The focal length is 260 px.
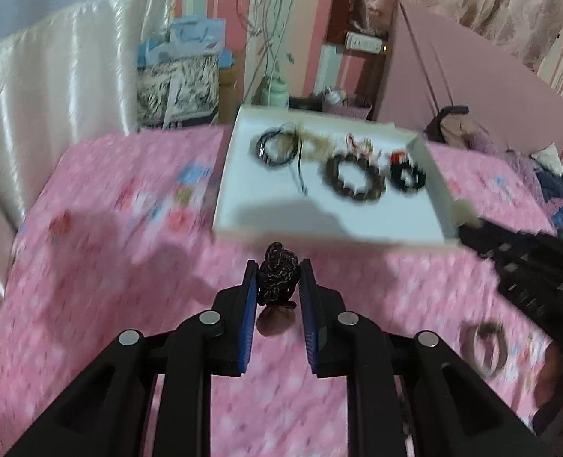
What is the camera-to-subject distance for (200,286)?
0.817ft

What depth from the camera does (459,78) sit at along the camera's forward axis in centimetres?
81.1

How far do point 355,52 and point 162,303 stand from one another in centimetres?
106.5

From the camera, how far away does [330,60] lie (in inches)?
34.42

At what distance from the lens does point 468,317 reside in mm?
259

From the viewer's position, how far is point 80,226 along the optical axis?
0.253 m

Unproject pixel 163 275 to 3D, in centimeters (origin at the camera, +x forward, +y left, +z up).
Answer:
(24.8, 11.9, -4.9)

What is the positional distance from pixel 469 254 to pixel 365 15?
2.980ft

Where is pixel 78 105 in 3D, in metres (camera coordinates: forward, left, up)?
(0.324, 0.357, 0.206)

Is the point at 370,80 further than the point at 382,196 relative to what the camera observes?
Yes

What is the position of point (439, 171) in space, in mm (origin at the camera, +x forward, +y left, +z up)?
(365, -256, 87)

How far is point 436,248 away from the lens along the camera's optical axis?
0.291m

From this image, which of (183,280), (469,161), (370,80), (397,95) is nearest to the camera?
(183,280)

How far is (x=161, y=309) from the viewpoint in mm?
227

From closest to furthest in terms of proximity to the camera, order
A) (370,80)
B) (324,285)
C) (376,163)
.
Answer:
(324,285) → (376,163) → (370,80)

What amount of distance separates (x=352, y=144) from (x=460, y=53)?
0.924m

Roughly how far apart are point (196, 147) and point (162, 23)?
0.727m

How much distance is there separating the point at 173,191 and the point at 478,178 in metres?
0.539

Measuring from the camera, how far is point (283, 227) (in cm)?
30.7

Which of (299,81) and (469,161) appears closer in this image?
(469,161)

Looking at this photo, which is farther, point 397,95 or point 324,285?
point 397,95

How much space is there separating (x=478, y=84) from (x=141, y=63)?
135.5 cm

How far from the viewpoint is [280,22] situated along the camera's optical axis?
28.70 inches
